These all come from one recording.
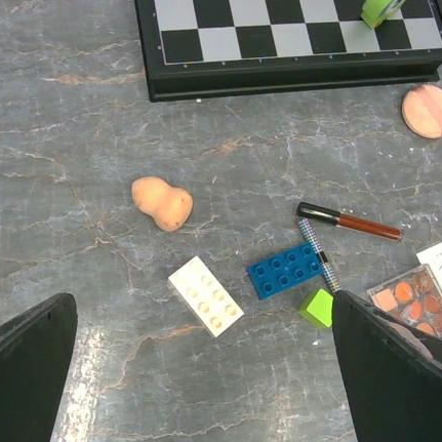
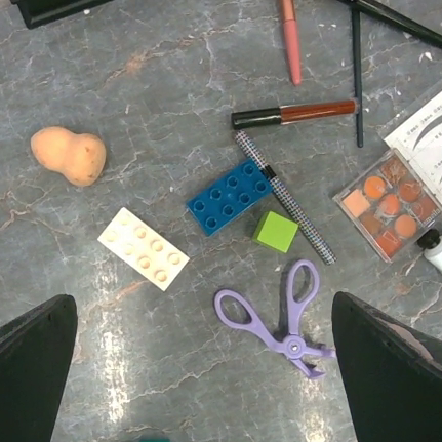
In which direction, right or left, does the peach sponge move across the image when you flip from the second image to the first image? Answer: right
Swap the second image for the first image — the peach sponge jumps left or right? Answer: right
